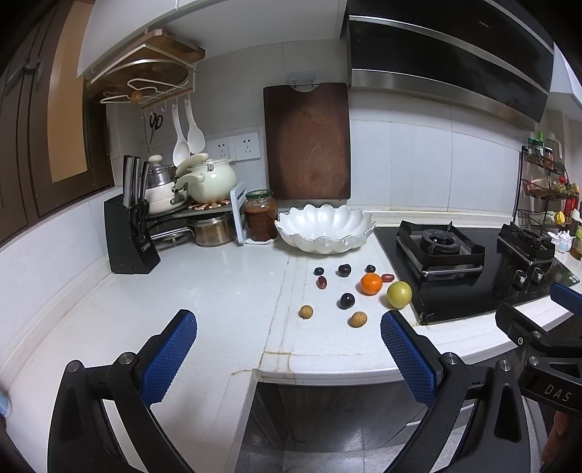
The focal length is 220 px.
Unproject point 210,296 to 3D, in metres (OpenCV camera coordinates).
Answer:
(-0.166, 0.105, 0.448)

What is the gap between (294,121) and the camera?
2.041ft

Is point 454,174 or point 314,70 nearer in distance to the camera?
point 314,70

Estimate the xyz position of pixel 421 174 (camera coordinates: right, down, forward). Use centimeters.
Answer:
(46.9, -25.7, 65.9)

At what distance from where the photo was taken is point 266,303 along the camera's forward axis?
418 mm

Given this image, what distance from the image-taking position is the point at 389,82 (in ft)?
1.526

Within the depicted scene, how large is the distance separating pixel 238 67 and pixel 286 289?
2.385 feet

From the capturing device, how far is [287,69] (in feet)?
1.841

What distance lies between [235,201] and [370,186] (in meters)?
0.449

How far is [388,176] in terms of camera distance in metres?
0.684

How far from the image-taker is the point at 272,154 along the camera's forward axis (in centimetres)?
67.8

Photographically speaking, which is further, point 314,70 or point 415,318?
point 314,70

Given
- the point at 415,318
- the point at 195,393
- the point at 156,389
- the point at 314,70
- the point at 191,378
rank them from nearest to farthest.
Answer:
the point at 156,389, the point at 195,393, the point at 191,378, the point at 415,318, the point at 314,70

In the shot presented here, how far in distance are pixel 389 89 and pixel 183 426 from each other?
93.3 centimetres

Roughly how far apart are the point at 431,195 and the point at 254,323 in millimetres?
738

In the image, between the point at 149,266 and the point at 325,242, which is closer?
the point at 325,242

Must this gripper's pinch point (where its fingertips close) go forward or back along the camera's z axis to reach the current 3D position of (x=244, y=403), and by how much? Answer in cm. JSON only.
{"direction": "forward", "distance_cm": 10.3}

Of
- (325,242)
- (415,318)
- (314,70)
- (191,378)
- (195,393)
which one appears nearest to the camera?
(195,393)

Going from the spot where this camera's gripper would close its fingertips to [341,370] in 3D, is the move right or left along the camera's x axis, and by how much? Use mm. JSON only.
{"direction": "right", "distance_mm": 73}

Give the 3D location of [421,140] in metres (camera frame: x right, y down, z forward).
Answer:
(0.458, -0.364, 0.606)

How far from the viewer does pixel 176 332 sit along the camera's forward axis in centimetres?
8.7

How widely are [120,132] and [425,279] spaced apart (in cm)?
103.7

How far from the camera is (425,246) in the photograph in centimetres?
49.9

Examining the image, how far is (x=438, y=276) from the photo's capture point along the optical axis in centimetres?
42.5

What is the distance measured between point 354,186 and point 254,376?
648 millimetres

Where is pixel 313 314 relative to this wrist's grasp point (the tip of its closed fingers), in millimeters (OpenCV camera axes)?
(43, 83, 246)

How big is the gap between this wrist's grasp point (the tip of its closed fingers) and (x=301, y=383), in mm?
225
